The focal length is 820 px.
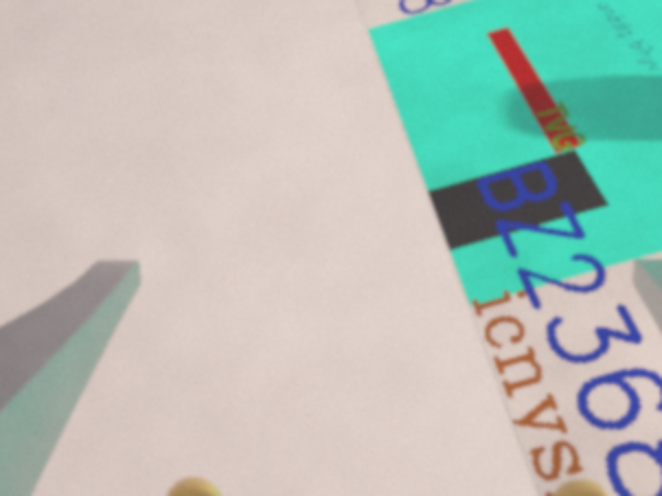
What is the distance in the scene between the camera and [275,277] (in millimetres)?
336

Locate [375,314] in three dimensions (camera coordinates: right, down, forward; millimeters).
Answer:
(17, 25, 312)

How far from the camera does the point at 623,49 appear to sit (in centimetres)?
38.1

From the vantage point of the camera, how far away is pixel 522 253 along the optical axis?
1.033ft

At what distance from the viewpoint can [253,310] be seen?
1.075 ft

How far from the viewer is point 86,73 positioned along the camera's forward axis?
47.4cm

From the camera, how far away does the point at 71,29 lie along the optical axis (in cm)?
51.4

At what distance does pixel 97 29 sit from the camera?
50.6cm

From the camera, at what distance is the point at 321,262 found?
1.103 ft

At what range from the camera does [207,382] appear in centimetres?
31.0
